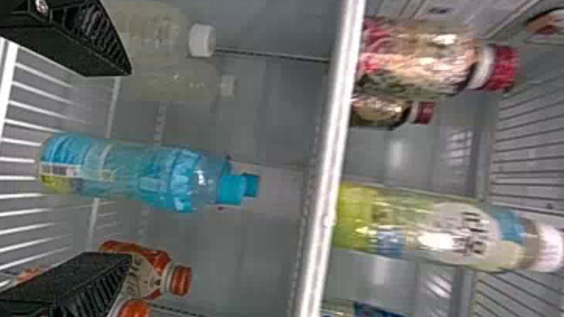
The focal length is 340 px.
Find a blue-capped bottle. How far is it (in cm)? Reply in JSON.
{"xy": [179, 179], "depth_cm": 31.4}
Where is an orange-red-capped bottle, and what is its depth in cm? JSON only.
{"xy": [159, 277], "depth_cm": 44.2}
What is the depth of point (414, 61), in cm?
26.1
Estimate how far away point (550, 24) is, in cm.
34.4
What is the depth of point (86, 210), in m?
0.43
